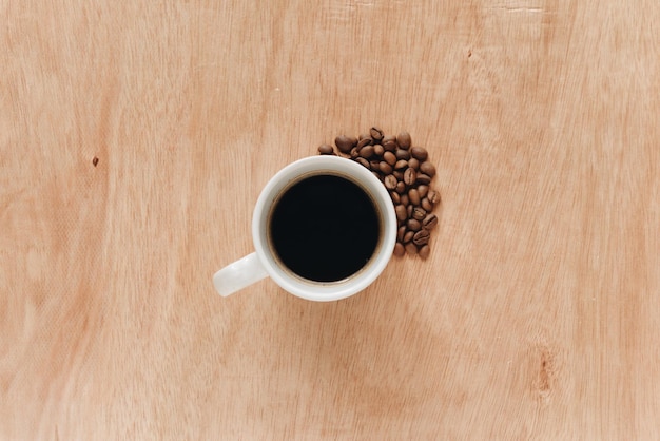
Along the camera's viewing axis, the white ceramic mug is 20.0 inches out.
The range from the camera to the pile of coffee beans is 22.0 inches.
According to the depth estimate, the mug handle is 20.0 inches from the camera.
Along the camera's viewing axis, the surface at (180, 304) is 22.2 inches out.
